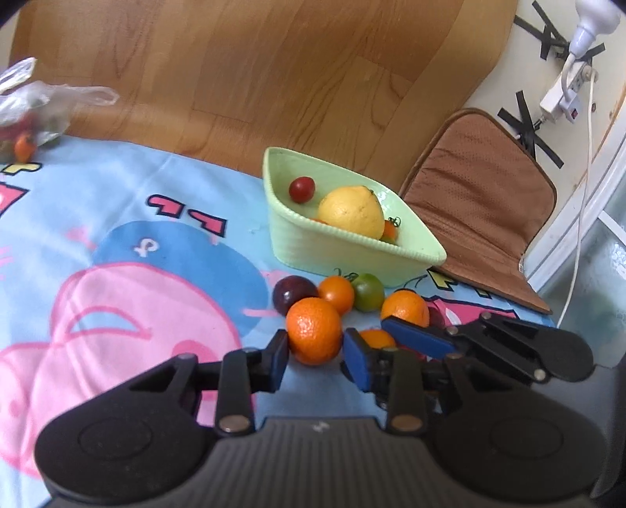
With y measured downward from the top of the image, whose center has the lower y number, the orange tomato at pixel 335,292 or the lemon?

The lemon.

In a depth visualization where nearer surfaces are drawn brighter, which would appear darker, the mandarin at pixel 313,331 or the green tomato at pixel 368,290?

The green tomato.

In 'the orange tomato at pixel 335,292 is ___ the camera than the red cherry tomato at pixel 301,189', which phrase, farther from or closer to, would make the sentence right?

Closer to.

